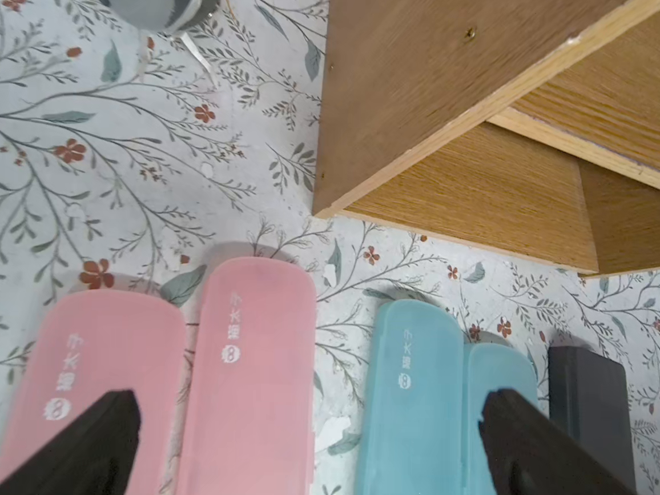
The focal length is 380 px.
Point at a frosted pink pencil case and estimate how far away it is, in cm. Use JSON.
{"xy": [246, 459], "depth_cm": 21.4}
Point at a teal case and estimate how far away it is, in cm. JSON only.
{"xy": [425, 492], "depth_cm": 26.5}
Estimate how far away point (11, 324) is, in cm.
20.4
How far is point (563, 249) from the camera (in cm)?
36.9
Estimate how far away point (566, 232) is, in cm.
38.0
